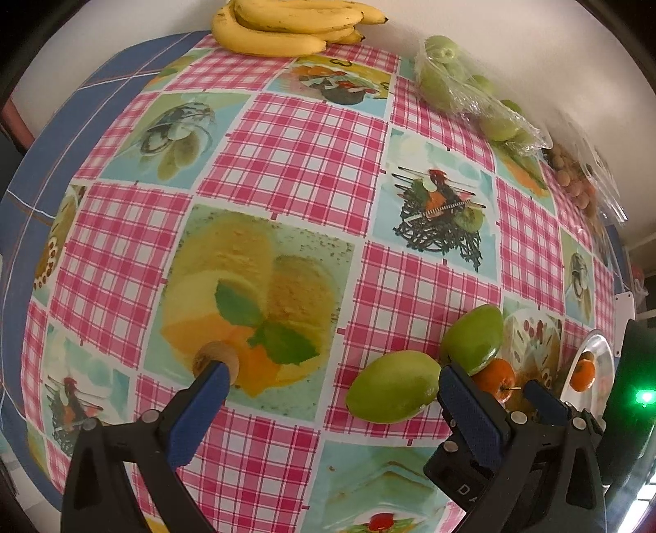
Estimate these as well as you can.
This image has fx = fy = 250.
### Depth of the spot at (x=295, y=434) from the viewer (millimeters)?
Looks like 130 mm.

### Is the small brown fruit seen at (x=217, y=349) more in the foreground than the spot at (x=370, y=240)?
Yes.

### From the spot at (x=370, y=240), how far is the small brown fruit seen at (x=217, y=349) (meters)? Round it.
I get 0.11 m.

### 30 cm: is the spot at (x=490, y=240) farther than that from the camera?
No.

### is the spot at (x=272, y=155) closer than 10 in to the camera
Yes.

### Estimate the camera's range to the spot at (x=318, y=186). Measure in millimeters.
165 mm, roughly.

